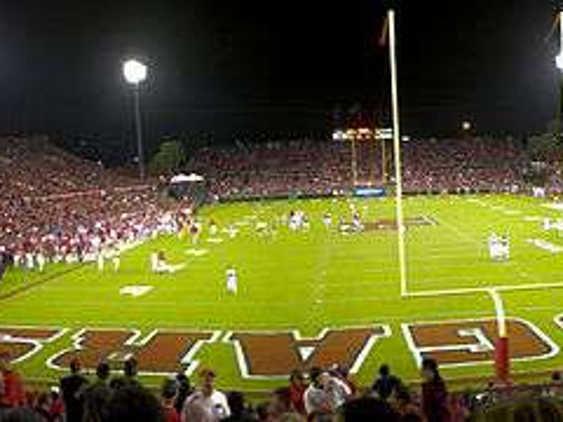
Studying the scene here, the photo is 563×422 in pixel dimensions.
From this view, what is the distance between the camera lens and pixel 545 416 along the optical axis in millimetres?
2224

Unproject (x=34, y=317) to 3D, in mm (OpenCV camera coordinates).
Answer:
(-6365, 2811, 31084)

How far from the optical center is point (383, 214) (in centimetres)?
6972

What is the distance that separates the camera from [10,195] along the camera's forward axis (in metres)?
68.6

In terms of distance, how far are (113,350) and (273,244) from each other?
25.9 meters

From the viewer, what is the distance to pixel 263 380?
831 inches

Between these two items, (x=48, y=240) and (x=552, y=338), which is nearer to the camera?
(x=552, y=338)

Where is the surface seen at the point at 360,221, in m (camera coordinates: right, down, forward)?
(4.29, 0.57, 60.56)

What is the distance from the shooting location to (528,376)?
64.6 ft

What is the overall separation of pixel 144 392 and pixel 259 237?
49815 mm

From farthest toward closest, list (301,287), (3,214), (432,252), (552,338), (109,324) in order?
(3,214) > (432,252) > (301,287) > (109,324) > (552,338)

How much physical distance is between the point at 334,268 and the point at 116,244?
13.3 metres

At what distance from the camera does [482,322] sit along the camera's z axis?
26363mm

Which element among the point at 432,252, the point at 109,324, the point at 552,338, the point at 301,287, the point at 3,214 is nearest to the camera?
the point at 552,338

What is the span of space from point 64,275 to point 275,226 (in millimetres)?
22936

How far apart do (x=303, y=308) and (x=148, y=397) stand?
25.0 metres

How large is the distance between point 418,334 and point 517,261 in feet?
49.0

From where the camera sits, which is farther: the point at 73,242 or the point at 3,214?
the point at 3,214

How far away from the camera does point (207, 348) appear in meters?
24.9

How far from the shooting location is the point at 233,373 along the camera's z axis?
21892 millimetres

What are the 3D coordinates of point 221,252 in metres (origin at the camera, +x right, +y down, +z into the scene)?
(-2.35, 1.71, 47.81)

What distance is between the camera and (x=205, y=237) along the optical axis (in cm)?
5637

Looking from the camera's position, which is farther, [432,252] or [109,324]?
[432,252]
